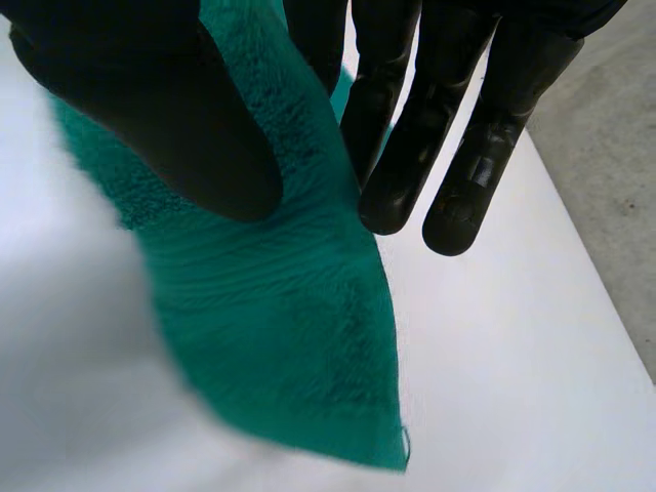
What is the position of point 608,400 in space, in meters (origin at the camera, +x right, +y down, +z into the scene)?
(0.339, 0.188, 0.477)

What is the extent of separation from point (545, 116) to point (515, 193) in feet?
0.65

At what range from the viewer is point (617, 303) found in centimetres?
60.2

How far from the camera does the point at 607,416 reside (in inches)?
18.10

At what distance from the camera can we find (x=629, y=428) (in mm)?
483

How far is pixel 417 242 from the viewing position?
359 mm

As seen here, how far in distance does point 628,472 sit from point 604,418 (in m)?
0.06

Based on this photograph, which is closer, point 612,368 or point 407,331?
point 407,331

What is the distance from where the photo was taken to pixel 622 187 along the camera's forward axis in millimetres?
574

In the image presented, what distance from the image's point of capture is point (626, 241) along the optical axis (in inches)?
22.91

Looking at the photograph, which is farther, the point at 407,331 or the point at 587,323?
the point at 587,323

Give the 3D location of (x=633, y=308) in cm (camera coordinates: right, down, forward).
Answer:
(45.6, 9.6, 58.9)

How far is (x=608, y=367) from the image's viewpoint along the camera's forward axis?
1.677 feet

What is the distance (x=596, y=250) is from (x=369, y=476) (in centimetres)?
54.7

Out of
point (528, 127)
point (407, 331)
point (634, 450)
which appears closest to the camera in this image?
point (407, 331)

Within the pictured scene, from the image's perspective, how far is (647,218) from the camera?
56.0cm

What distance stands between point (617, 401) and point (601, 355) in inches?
2.17

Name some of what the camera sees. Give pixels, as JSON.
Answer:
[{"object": "towel", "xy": [288, 328]}]
